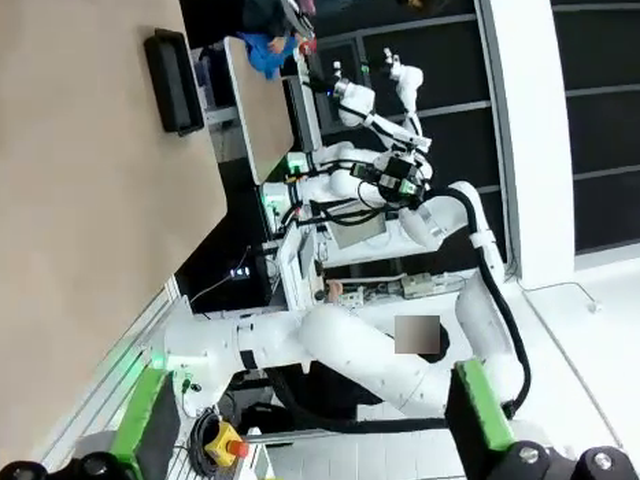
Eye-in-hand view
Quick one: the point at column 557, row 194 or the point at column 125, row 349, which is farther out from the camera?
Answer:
the point at column 557, row 194
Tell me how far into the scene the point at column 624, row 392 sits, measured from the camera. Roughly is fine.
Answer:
303 cm
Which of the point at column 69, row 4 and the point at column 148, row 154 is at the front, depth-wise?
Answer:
the point at column 69, row 4
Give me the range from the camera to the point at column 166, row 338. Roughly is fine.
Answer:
94 cm
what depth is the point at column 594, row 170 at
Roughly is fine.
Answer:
455 cm
